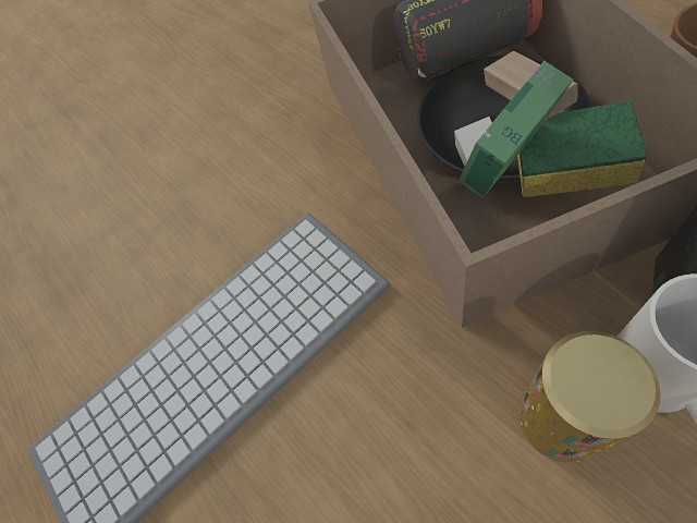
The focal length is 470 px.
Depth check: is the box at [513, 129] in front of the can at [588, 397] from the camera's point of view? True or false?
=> False
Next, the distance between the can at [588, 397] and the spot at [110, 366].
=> ~443 mm
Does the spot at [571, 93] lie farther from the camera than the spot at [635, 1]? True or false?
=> False
